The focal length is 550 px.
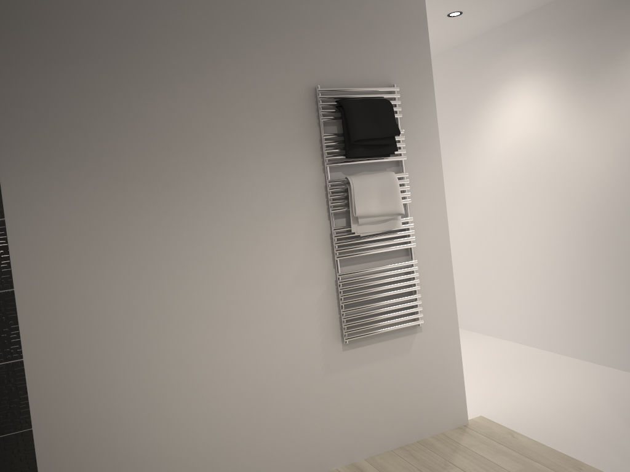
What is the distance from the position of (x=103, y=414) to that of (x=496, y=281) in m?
3.35

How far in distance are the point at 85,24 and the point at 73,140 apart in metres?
0.49

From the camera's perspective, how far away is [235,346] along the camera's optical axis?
2.51 meters

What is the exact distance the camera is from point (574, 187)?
3784 millimetres

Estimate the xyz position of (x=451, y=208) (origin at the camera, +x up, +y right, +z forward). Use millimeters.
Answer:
(87, 1258, 5012)

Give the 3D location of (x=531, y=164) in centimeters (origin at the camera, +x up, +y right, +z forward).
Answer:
(40, 163, 410)

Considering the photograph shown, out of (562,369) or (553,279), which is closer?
(562,369)

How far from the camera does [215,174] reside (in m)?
2.49

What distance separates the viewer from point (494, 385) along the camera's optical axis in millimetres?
3607

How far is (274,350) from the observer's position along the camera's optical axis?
8.50 feet

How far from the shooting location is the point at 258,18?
8.47ft

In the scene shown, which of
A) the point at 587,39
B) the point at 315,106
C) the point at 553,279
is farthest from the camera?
the point at 553,279

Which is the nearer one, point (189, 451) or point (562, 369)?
point (189, 451)

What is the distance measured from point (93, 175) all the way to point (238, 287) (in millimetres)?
798

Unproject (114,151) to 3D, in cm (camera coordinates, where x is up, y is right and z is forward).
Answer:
(28, -85, 231)

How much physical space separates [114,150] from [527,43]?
311cm

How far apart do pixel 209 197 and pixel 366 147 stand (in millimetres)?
820

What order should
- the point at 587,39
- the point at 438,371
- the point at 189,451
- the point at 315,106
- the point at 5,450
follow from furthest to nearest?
the point at 587,39
the point at 438,371
the point at 315,106
the point at 189,451
the point at 5,450

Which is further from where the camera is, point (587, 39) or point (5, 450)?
point (587, 39)

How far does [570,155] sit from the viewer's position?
3.78m

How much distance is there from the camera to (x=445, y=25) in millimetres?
4070

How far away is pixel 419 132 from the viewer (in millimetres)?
2951

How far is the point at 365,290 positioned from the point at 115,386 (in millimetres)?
1235
